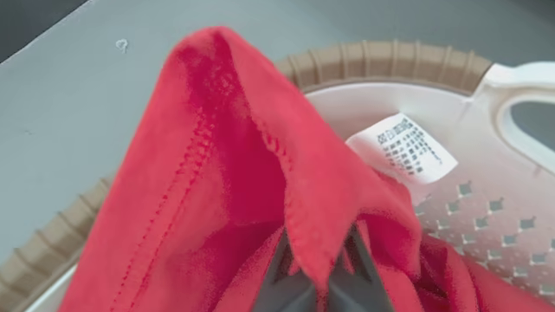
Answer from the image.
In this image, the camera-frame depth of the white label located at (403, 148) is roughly 13.8 cm.
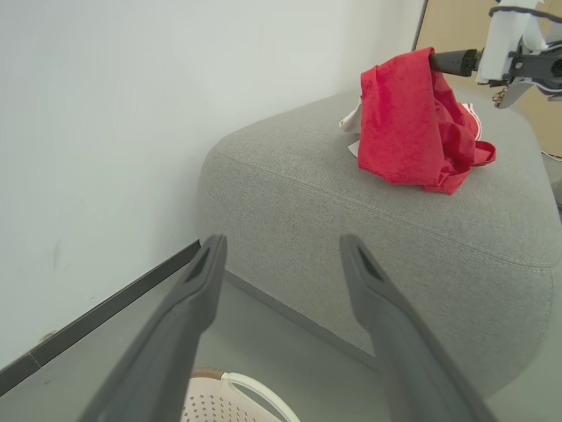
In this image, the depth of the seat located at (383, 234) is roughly 33.9 cm.
